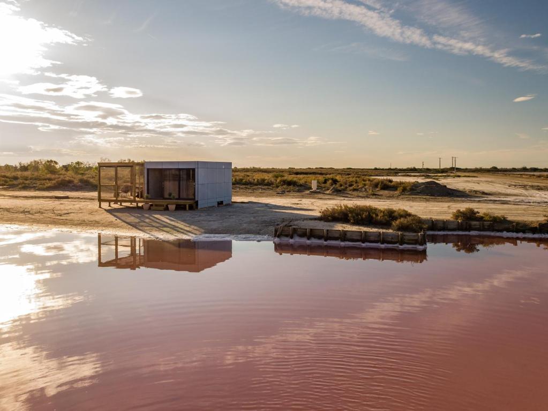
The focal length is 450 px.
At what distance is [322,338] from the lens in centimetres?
834

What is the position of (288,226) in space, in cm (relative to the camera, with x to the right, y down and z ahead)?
(66, 95, 1977)

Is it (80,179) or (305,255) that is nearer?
(305,255)

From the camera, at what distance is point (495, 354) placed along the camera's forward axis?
7.83 meters

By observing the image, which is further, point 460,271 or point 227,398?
point 460,271

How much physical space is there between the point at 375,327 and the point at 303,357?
6.76ft

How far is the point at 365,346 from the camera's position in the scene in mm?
7968

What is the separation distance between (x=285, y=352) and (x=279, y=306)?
8.15ft

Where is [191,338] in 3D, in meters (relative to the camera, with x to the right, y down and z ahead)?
(-1.52, 2.47, 8.29)

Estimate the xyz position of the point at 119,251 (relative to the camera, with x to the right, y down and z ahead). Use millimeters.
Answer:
(-5724, 1690, 16644)

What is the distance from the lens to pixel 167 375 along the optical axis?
689cm

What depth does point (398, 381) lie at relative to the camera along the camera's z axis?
6.77 m

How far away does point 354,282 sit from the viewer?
1244cm

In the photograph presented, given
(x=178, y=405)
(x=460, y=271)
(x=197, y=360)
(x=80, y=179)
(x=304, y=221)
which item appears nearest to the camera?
(x=178, y=405)

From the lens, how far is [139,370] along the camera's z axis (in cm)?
707

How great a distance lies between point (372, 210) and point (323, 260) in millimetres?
7834

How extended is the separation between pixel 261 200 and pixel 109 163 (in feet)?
37.8

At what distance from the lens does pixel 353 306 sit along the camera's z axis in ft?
33.6

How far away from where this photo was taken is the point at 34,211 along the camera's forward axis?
87.4 ft

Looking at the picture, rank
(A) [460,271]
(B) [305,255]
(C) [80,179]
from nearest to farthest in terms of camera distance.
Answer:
(A) [460,271] → (B) [305,255] → (C) [80,179]

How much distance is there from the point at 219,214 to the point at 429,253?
12.2 m

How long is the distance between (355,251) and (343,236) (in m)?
1.19
